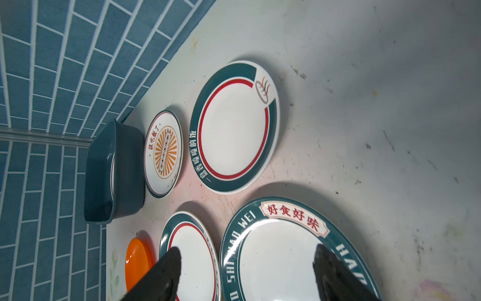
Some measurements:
Would a gripper nudging the plastic bin @ (117,145) straight to the image's vertical midline push it right or left? Right.
For the plastic bin @ (117,145) to come early in a sideways sweep across the picture, which side should the sweep start on, right or left? Left.
